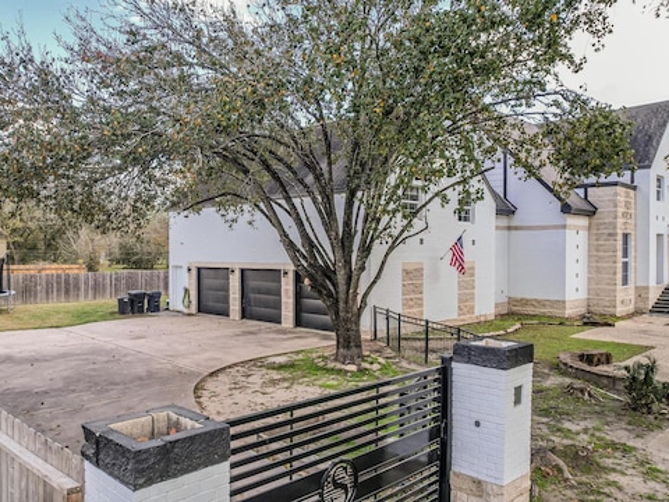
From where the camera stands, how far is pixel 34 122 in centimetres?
781

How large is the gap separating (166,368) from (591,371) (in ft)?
27.1

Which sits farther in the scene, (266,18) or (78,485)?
(266,18)

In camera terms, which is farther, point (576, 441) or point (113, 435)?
point (576, 441)

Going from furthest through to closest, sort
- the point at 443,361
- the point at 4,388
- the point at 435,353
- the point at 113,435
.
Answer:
the point at 435,353 > the point at 4,388 > the point at 443,361 > the point at 113,435

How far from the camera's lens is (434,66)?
297 inches

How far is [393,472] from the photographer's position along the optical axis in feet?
13.0

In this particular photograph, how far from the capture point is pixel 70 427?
657 centimetres

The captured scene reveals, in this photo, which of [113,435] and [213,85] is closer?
[113,435]

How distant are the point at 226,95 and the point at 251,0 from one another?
2.58 m

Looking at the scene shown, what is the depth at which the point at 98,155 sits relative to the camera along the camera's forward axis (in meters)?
8.20

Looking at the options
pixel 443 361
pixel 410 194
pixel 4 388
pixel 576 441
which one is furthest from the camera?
pixel 410 194

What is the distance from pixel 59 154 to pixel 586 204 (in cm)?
1910

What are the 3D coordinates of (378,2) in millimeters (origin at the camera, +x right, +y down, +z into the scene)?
(730, -4238, 8558)

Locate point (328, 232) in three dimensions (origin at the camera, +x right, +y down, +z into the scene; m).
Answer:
(-0.15, -0.41, 10.76)

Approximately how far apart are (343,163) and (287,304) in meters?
4.77

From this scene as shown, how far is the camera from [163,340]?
43.8ft

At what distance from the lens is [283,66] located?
8379 mm

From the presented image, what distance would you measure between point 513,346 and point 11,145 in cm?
784

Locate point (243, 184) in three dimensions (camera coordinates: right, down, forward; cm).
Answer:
(-198, -142, 1057)

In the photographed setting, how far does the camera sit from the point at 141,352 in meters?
11.7

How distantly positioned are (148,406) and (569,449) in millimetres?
5826

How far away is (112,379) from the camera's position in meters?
9.12
